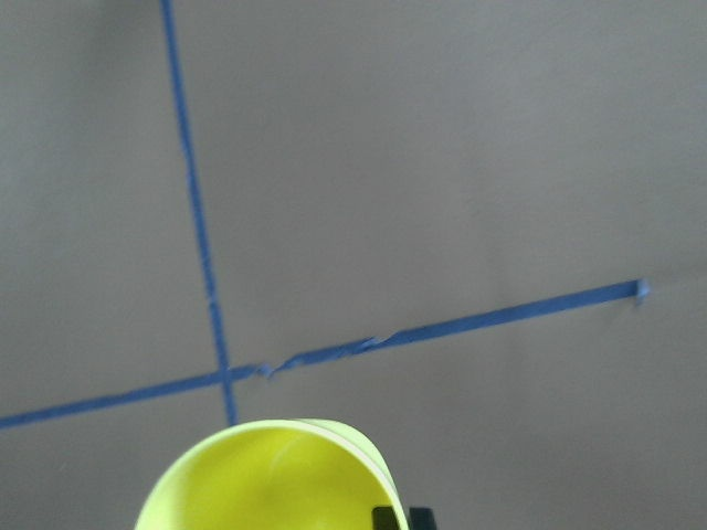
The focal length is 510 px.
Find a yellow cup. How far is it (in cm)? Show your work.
Pixel: (271, 474)
Endpoints: (165, 474), (389, 474)
Size in the image = 389 - 165 = 224 px
Actual size: about 8.3 cm
Distance from the camera = focal length * actual size / size in the image = 510 * 8.3 / 224 = 18.9 cm
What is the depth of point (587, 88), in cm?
34.4
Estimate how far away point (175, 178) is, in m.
0.42
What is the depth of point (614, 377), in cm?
32.8
